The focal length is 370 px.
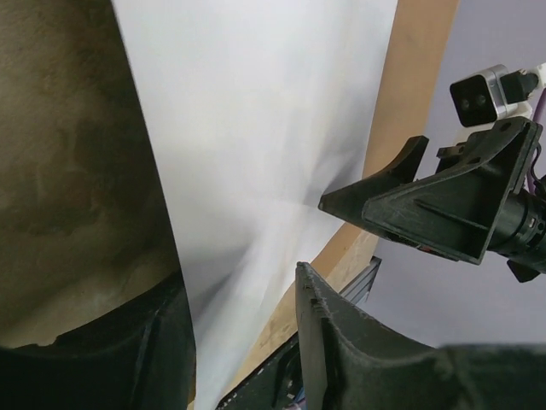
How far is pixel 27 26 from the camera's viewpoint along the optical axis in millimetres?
92

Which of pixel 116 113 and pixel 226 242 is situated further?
pixel 226 242

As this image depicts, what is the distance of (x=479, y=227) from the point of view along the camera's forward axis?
0.234 meters

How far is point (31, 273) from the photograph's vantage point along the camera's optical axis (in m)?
0.116

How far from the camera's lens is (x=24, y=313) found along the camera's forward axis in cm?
11.8

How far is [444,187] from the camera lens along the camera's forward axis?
240 millimetres

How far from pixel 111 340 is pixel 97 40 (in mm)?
87

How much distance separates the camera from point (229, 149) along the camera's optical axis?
0.163 m

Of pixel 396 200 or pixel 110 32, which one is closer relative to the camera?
pixel 110 32

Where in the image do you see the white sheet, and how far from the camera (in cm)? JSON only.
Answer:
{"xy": [242, 128], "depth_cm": 16.6}

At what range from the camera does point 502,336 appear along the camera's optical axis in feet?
2.066

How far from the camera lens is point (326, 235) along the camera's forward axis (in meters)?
0.366

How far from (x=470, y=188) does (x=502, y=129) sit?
1.83 inches

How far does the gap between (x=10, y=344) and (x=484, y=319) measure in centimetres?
71.4

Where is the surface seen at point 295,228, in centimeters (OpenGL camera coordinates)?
(1.7, -1.8, -27.7)

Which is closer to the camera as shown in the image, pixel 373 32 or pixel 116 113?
pixel 116 113

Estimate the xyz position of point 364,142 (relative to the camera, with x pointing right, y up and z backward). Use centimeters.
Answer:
(8.9, 6.1, -35.7)

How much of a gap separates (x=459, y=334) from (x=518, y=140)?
1.792 ft
